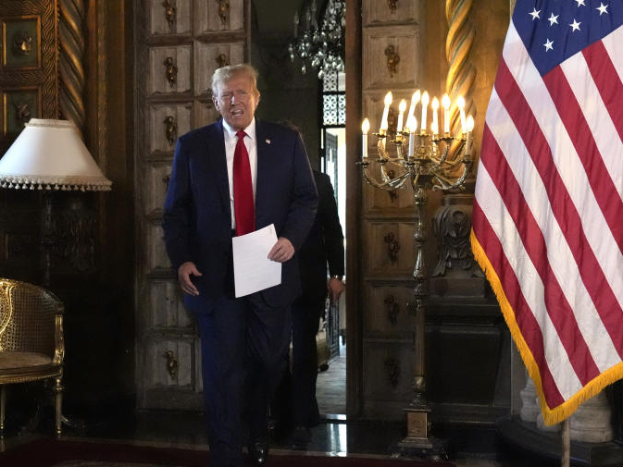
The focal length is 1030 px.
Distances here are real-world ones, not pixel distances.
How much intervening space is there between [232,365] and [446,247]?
176 centimetres

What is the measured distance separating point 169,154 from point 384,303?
62.8 inches

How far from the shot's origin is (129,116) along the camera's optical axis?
627 cm

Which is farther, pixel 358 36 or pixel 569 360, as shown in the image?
pixel 358 36

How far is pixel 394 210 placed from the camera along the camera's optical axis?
5913 mm

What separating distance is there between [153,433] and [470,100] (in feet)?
8.05

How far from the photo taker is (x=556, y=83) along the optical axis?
3.62m

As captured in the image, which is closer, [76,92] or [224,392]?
[224,392]

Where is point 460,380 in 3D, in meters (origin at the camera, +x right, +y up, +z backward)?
(0.78, -0.77, -5.40)

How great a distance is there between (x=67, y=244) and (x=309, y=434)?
1856 millimetres

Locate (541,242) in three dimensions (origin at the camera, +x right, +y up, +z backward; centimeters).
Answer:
(81, -3, -365)

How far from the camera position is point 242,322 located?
409cm

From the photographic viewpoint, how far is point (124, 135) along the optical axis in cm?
621

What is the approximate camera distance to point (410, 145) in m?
4.64

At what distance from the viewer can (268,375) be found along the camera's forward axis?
4.26 metres

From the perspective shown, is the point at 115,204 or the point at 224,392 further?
the point at 115,204

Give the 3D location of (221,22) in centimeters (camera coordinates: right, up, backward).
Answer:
(-54, 127, -618)

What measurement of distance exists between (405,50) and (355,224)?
1.03 meters

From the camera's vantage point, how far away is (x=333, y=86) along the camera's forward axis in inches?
322

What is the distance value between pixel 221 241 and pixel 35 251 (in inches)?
98.1

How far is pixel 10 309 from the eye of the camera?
545 centimetres
